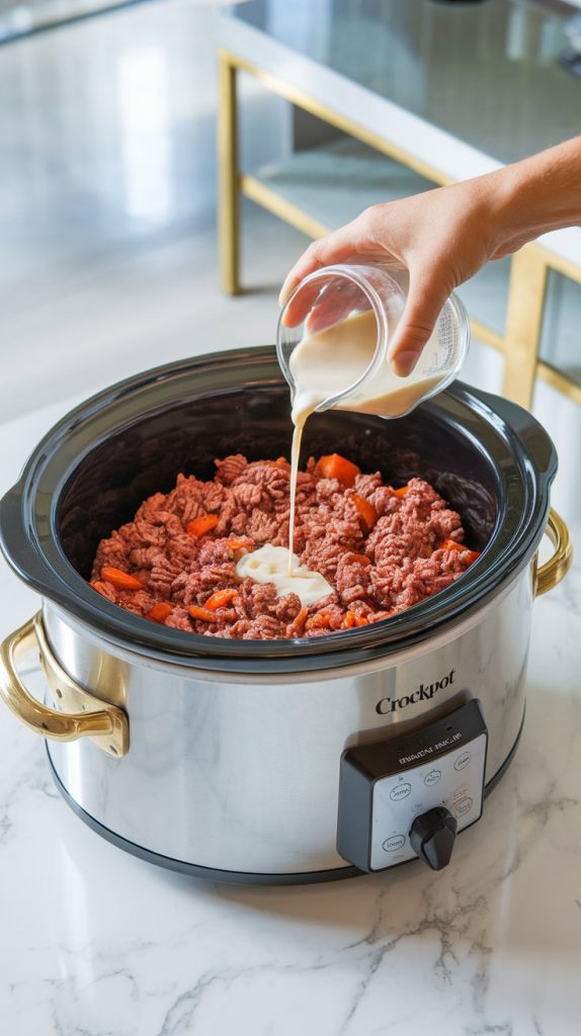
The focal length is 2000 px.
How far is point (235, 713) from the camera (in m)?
1.143
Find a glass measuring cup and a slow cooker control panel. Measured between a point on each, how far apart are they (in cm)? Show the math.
Glass measuring cup: at (359, 342), depth ≈ 128.7 cm
Slow cooker control panel: at (413, 792), depth ≈ 117.2 cm
Offset in the image plane ≈ 27.5 cm
Depth offset = 128.7 - 117.2 = 11.5 cm
Total distance = sqrt(offset in the image plane^2 + depth offset^2) = sqrt(27.5^2 + 11.5^2) = 29.8 cm
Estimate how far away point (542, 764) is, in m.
1.314
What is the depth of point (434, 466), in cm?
138.6
